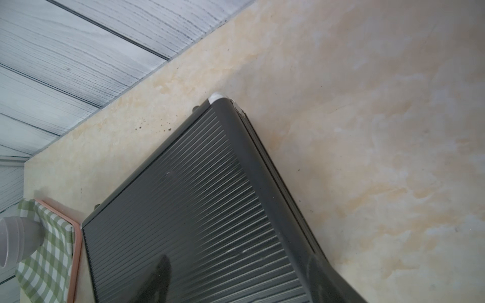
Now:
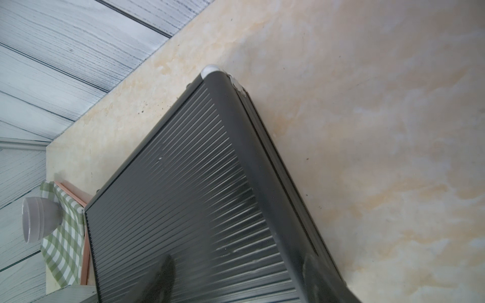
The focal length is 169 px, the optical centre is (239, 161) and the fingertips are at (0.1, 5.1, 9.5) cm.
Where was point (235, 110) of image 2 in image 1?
[240, 131]
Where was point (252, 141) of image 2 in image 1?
[256, 157]
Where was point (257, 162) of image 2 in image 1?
[261, 174]
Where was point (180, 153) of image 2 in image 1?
[189, 168]
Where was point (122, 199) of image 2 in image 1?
[128, 212]
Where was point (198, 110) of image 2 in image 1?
[206, 130]
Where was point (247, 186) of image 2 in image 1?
[253, 196]
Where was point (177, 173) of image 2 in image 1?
[186, 185]
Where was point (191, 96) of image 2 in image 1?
[199, 118]
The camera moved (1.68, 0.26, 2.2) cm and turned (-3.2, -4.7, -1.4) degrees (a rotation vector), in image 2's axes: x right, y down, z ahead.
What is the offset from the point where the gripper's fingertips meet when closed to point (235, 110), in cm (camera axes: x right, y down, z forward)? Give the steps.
In image 1: (240, 131)
Lens distortion: small
Corrected for the turn = (240, 131) rotated by (3.2, 4.7, 1.4) degrees = (255, 121)
Parallax in x = 255 - 235 = 20 px
Pixels from centre = 255 - 239 = 16 px
Depth = (focal length * move right - pixels from centre * move ahead) / parallax = (169 * 1.68 - 16 * 2.2) / 20 = (283.92 - 35.2) / 20 = 248.72 / 20 = 12.4 cm
Right of the camera ~ -0.3 cm
Down from the camera ~ -3.5 cm
Offset = (right, down, depth) - fingertips = (-0.3, -3.5, 12.4) - (0.1, 5.1, 9.5) = (-0.4, -8.6, 2.9) cm
Would the fingertips close on that exact spot? no
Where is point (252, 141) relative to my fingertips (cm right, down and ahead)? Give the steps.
In image 1: (256, 157)
Lens distortion: small
Corrected for the turn = (256, 157) rotated by (3.2, 4.7, 1.4) degrees = (270, 148)
Parallax in x = 270 - 252 = 18 px
Pixels from centre = 270 - 239 = 31 px
Depth = (focal length * move right - pixels from centre * move ahead) / parallax = (169 * 1.68 - 31 * 2.2) / 18 = (283.92 - 68.2) / 18 = 215.72 / 18 = 12.0 cm
Right of the camera = (x - centre x) * depth / focal length = (252 - 239) * 12.0 / 169 = 0.9 cm
Down from the camera = (y - centre y) * depth / focal length = (141 - 161) * 12.0 / 169 = -1.4 cm
Offset = (right, down, depth) - fingertips = (0.9, -1.4, 12.0) - (0.1, 5.1, 9.5) = (0.8, -6.5, 2.5) cm
Would the fingertips close on that exact spot? no
